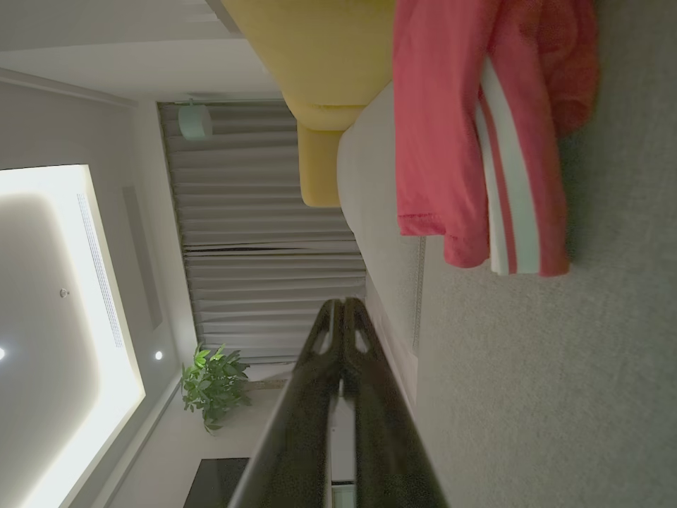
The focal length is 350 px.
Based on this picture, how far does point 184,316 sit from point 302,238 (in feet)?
5.411

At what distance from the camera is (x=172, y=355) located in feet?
13.349

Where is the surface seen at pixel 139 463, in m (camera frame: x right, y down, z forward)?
(-1.736, 1.821, 2.839)

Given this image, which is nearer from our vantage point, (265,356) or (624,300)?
(624,300)

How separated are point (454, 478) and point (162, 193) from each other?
12.706 ft

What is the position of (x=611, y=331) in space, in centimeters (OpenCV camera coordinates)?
(11.1, 3.1, 13.6)

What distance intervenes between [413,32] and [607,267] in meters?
0.166

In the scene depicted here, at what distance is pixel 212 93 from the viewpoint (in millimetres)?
2981

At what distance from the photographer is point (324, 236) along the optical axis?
383.1cm

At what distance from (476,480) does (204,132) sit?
10.661 ft

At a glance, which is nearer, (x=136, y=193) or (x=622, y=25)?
(x=622, y=25)

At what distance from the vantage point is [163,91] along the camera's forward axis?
2.844 m

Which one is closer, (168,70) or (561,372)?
(561,372)

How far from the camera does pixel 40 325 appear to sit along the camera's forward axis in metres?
2.184

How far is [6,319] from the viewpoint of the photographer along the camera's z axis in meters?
1.943

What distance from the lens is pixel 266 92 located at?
299.8 cm

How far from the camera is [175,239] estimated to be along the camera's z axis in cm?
370.3
